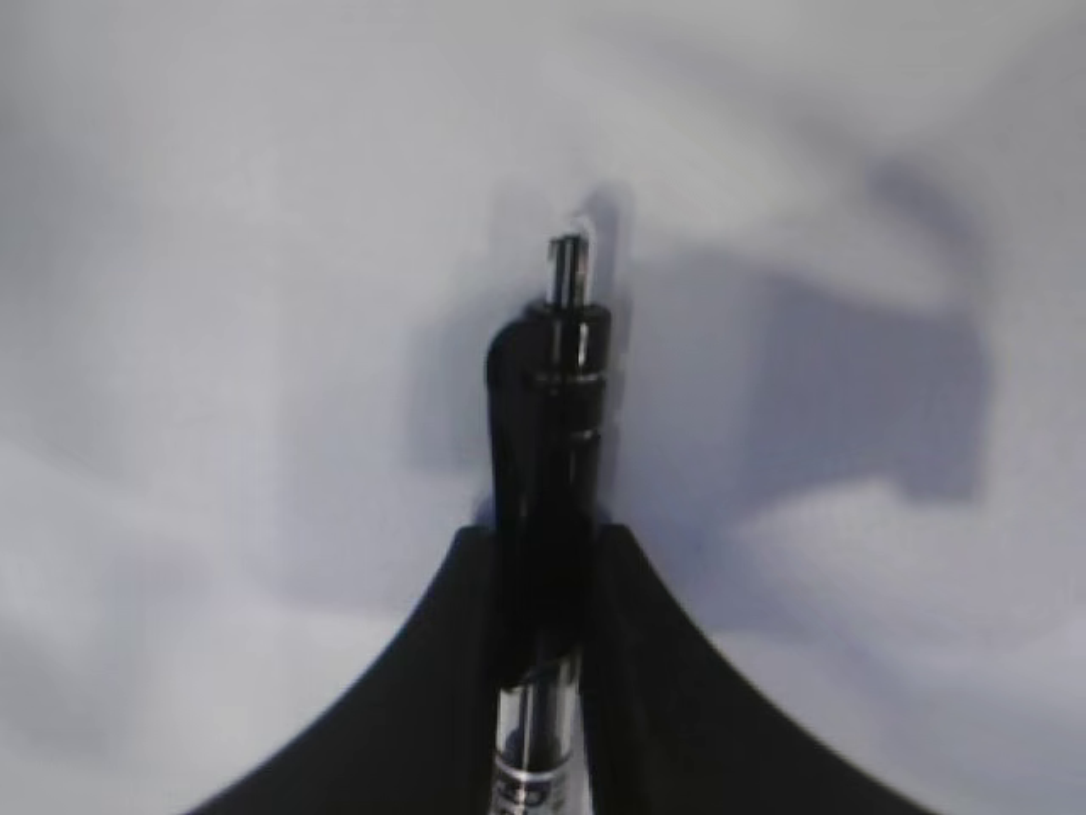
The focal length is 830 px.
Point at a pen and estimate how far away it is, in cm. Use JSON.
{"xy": [548, 357], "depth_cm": 10.4}
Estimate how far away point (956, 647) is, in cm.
12.1
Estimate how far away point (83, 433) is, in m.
0.123
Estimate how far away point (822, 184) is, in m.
0.105
